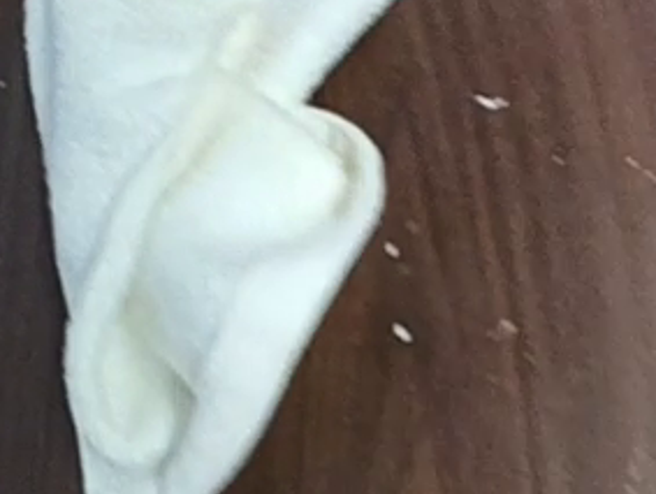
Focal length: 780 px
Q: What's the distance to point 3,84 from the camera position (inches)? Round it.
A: 10 inches
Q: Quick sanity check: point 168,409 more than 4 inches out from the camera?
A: yep
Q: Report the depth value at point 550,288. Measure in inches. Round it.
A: 7 inches
